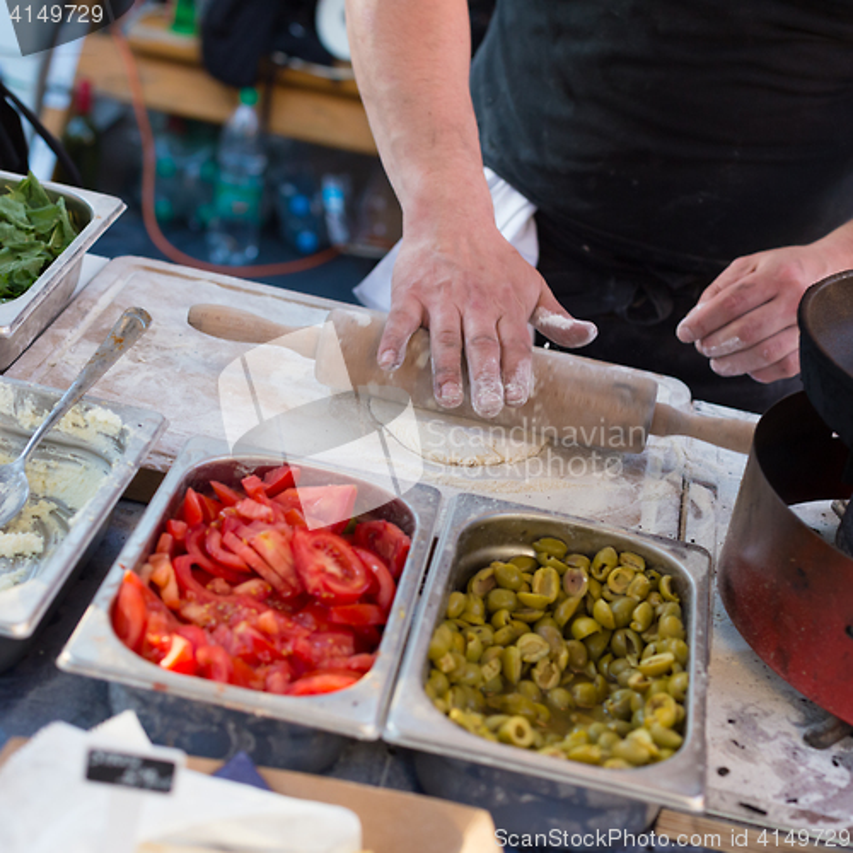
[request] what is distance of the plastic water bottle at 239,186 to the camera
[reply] 183.8 cm.
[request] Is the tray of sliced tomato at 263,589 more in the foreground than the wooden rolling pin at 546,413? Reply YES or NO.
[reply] YES.
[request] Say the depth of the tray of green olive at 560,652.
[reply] 75.7 cm.
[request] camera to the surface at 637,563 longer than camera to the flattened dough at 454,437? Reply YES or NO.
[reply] NO.
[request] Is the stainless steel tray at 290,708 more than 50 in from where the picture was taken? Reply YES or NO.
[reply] NO.
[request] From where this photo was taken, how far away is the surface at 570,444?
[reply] 96.3 cm.
